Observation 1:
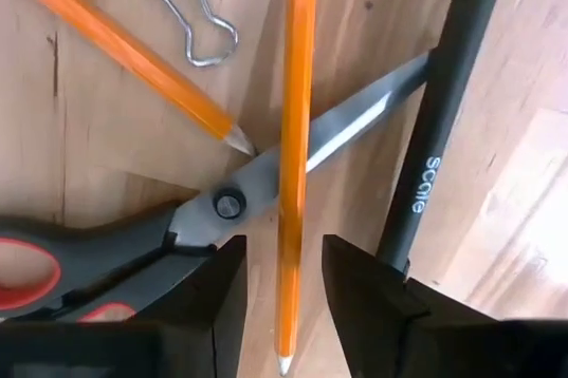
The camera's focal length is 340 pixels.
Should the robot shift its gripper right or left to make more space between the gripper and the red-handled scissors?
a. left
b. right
b
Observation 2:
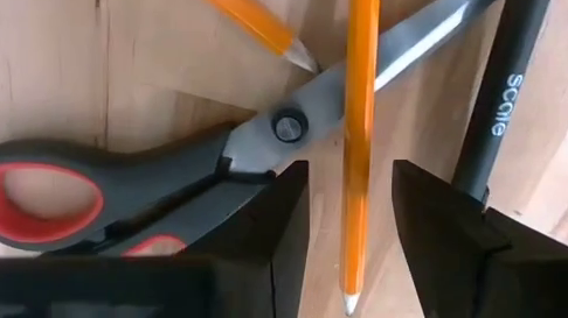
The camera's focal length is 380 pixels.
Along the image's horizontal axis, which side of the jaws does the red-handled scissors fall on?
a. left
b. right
a
